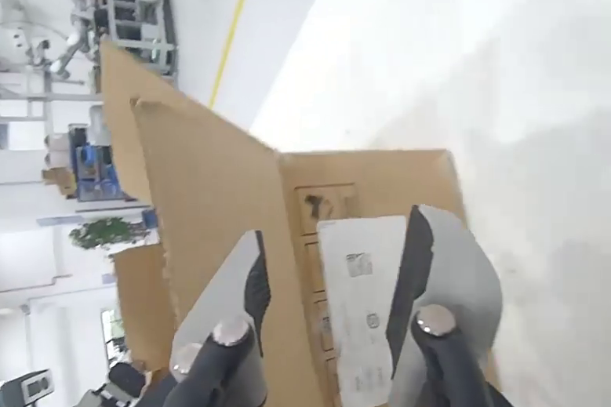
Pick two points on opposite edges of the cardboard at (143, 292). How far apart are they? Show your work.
Actual size ~ 17.6 cm
Endpoints: (135, 247), (157, 371)
Size in pixels = sqrt((157 - 135)**2 + (371 - 247)**2) = 126 px
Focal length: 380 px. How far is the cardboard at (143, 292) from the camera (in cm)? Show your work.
Distance = focal length * actual size / size in pixels = 380 * 17.6 / 126 = 53.1 cm
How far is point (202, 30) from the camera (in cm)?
348.6
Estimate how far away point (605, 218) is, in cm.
22.1
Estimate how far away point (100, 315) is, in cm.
654.0
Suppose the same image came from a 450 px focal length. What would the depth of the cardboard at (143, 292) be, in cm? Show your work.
Distance = focal length * actual size / size in pixels = 450 * 17.6 / 126 = 62.9 cm
